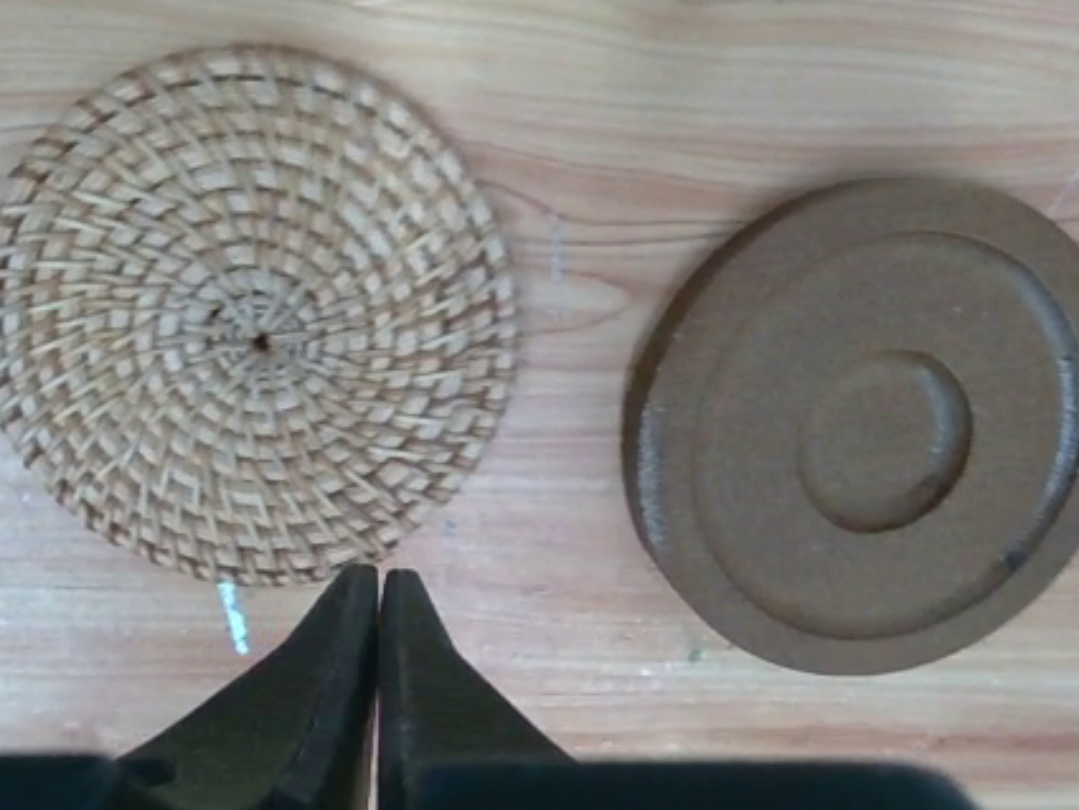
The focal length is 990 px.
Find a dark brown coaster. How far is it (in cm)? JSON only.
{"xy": [877, 407], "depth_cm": 21.3}
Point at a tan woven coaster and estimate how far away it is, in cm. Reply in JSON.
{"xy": [252, 331], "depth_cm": 19.8}
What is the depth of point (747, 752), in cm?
23.8
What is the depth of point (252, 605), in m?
0.217
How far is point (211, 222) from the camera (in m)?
0.191
